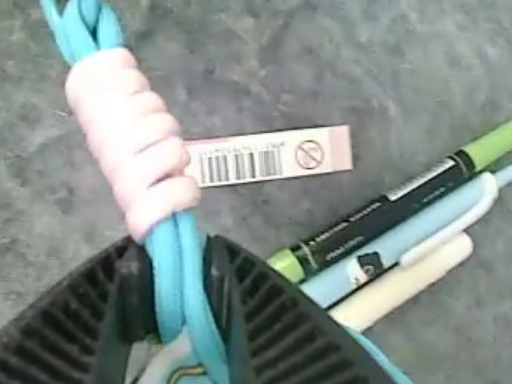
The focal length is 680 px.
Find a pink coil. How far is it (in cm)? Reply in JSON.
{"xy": [130, 144], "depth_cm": 12.5}
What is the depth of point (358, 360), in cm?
9.9
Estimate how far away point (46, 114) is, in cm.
23.5
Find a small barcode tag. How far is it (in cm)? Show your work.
Pixel: (265, 157)
Edge pixels: (267, 133), (272, 178)
Size in the image = sqrt((272 - 267)^2 + (178 - 133)^2) = 45 px
Actual size: about 1.6 cm
Distance from the camera = focal length * actual size / size in the image = 680 * 1.6 / 45 = 24.2 cm
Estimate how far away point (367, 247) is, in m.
0.242
